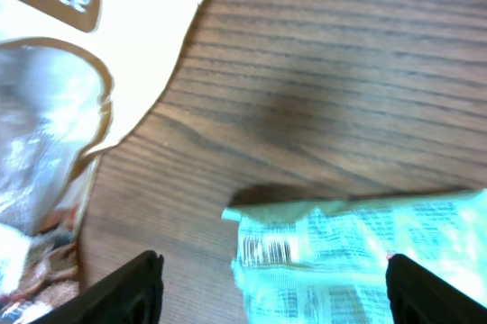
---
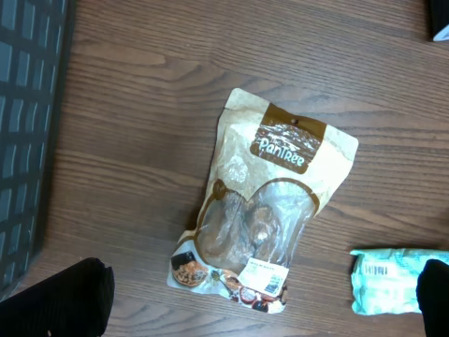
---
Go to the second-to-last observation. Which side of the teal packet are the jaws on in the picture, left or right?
Left.
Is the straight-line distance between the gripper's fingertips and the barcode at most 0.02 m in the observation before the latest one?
No.
